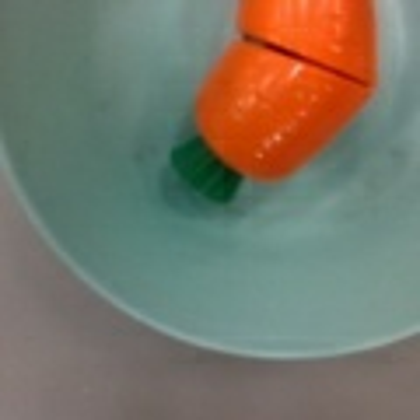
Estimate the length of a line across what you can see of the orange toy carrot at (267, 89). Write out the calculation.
Physical size ≈ 3.4 cm
Edges: (217, 66), (343, 125)
Size in pixels = √((343 − 217)² + (125 − 66)²) = 139 px
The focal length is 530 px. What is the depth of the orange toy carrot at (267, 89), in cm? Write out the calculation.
Distance from the camera = focal length × physical size / size in pixels = 530 × 3.4 / 139 = 13.0 cm
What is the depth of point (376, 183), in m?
0.160
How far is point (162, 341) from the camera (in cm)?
18.8
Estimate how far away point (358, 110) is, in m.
0.130
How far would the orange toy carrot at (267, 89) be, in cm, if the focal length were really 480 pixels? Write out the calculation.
Distance from the camera = focal length × physical size / size in pixels = 480 × 3.4 / 139 = 11.7 cm
